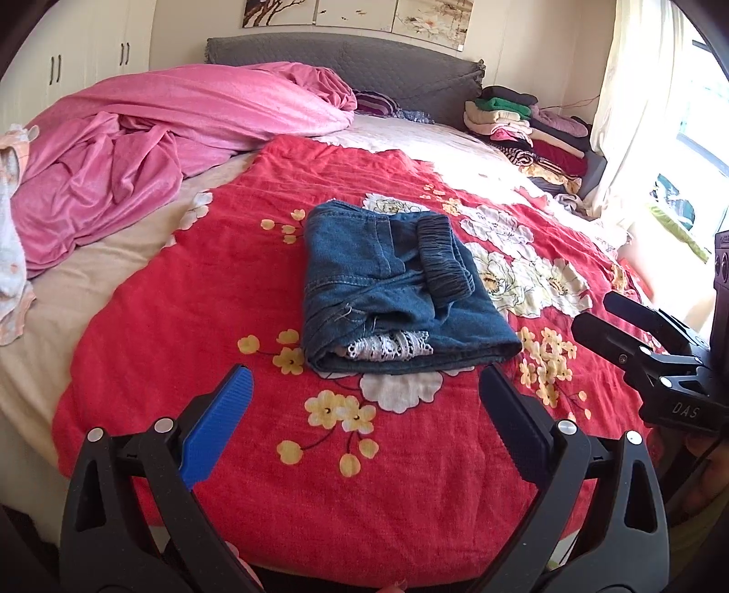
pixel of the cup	cup not visible
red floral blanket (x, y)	<192, 319>
